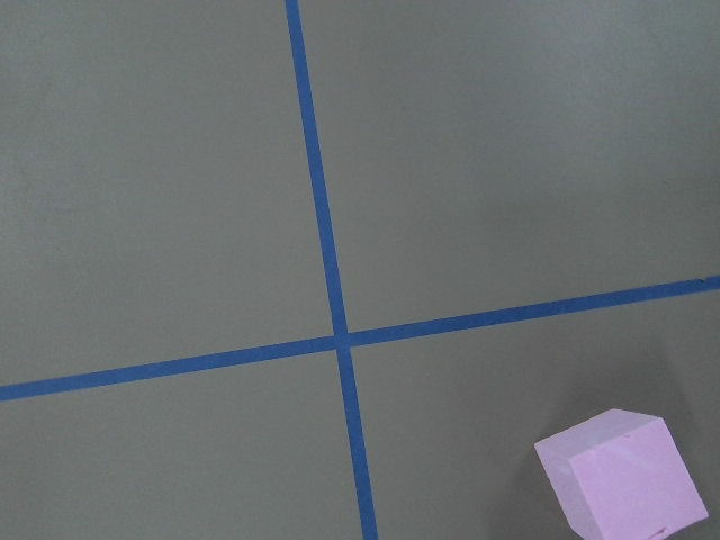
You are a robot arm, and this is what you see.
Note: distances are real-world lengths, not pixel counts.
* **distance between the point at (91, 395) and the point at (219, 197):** 0.164 meters.
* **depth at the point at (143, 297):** 0.370 meters.
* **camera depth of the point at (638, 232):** 0.386 meters.
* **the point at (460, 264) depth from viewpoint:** 0.379 meters.
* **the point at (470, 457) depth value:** 0.357 meters.
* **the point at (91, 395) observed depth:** 0.358 meters.
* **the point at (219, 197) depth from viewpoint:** 0.383 meters.
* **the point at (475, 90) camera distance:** 0.402 meters.
